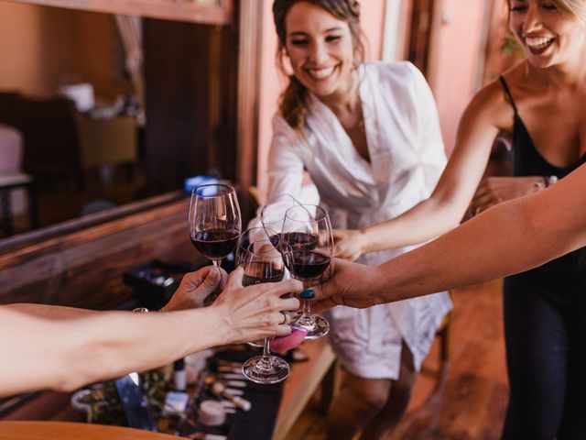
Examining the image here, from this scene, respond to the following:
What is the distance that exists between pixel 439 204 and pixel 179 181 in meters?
1.62

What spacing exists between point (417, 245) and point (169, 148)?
1521 mm

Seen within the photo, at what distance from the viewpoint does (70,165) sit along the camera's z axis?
5.91m

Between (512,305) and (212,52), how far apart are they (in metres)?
1.76

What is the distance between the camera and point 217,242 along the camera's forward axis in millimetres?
1048

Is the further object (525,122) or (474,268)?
(525,122)

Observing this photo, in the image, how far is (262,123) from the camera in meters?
2.62

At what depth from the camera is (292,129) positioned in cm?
169

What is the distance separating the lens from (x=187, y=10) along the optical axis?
208 centimetres

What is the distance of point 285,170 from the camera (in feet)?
5.49

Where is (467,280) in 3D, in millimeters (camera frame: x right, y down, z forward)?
(335, 117, 1118)

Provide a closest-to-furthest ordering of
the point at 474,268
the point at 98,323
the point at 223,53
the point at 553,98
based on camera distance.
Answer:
the point at 98,323, the point at 474,268, the point at 553,98, the point at 223,53

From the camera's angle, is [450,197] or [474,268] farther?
[450,197]

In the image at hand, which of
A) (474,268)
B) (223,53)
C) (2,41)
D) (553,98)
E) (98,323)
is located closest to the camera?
(98,323)

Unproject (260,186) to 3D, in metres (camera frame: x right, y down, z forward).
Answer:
(-0.15, -0.15, 2.68)

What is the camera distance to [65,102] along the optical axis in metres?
5.65

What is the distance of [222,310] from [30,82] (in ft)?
26.1

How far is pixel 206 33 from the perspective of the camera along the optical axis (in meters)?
2.65

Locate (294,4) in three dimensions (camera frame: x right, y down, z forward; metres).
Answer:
(0.00, -0.56, 1.51)

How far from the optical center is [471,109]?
5.14ft

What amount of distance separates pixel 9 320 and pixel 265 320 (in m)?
0.37

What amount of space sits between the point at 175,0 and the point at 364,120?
0.85 m

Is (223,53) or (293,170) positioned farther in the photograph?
(223,53)
